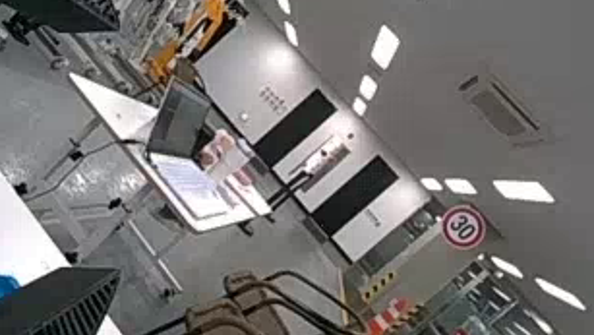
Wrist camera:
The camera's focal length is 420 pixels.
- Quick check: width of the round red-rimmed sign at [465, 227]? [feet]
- 1.6 ft
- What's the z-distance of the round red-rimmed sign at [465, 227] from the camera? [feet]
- 14.9 ft
